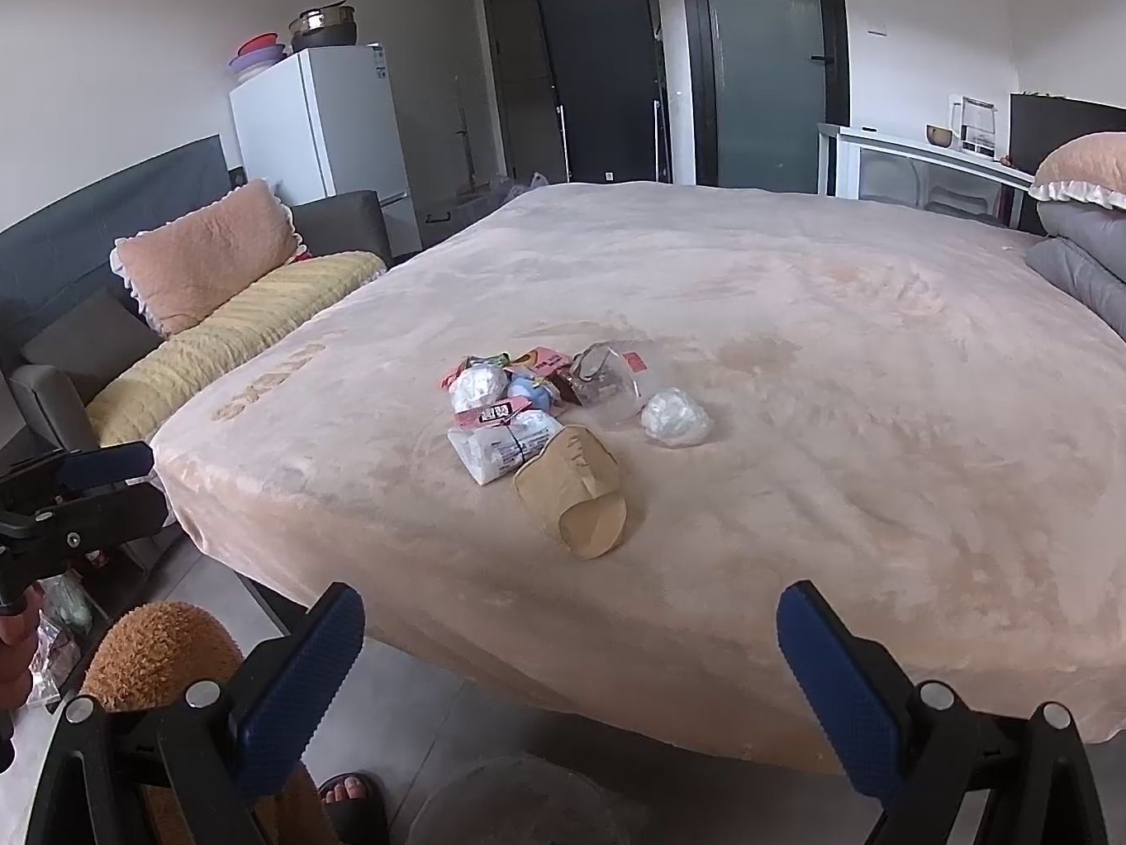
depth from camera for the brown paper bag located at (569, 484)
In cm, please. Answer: The range from the camera to the brown paper bag located at (569, 484) is 31.7 centimetres.
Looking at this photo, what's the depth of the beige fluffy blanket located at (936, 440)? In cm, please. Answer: The distance between the lens and the beige fluffy blanket located at (936, 440) is 37.0 centimetres.
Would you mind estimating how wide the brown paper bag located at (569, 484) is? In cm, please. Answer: The brown paper bag located at (569, 484) has a width of 7.9 centimetres.
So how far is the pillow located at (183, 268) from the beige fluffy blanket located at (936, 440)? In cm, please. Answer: The distance of the pillow located at (183, 268) from the beige fluffy blanket located at (936, 440) is about 182.1 centimetres.
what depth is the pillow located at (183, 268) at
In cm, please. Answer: Measured from the camera, the pillow located at (183, 268) is 118.4 centimetres away.
